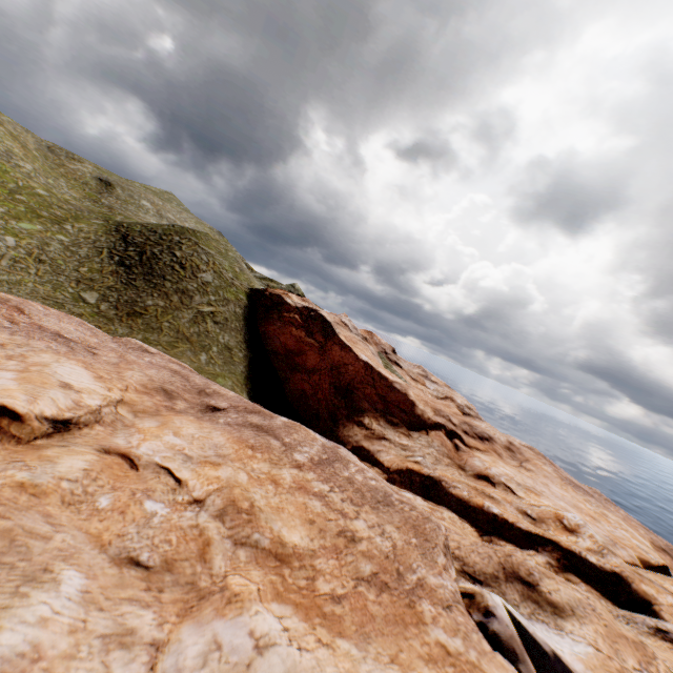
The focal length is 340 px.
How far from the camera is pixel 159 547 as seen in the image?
1125 centimetres

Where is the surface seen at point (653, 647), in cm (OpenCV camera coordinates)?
(1639, 1606, 1739)

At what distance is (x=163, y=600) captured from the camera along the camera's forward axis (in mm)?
9719

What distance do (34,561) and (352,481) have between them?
1245 cm

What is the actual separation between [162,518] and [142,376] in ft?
32.0

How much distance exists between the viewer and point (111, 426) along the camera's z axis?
15.8 m

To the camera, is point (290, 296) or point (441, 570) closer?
point (441, 570)

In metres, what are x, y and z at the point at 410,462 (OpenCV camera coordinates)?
(6.25, 10.60, 28.39)

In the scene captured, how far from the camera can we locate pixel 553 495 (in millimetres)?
32688

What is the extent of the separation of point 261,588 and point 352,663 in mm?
3431

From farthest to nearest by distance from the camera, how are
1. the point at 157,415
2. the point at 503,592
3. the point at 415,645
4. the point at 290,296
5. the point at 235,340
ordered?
the point at 290,296 → the point at 235,340 → the point at 157,415 → the point at 503,592 → the point at 415,645

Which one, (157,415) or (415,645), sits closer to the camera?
(415,645)

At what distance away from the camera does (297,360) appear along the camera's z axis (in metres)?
35.0

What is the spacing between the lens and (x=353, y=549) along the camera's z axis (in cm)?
1363

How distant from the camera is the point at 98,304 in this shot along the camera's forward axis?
26.5 meters

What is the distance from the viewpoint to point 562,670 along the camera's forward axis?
38.2 ft

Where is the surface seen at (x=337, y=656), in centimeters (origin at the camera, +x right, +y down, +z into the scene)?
(2, 941, 989)

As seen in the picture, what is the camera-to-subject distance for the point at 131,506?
1230 cm

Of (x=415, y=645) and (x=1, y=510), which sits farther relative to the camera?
(x=415, y=645)

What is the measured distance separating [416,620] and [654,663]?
10928mm

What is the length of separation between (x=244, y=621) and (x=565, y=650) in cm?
1190

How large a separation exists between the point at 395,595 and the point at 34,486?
13.0 m

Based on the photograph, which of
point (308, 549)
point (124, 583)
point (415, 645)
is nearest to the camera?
point (124, 583)
